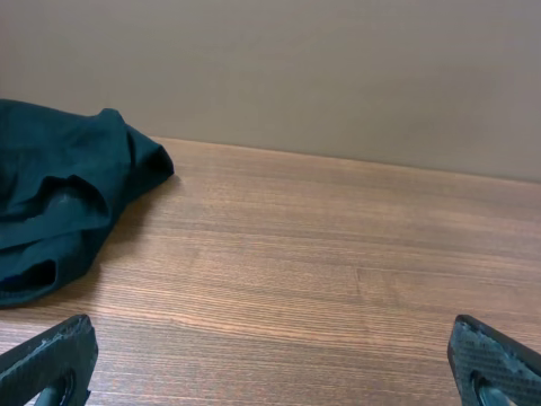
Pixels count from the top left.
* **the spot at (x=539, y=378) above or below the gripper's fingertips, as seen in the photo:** below
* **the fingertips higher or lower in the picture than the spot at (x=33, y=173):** lower
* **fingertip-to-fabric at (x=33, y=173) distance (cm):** 39.3
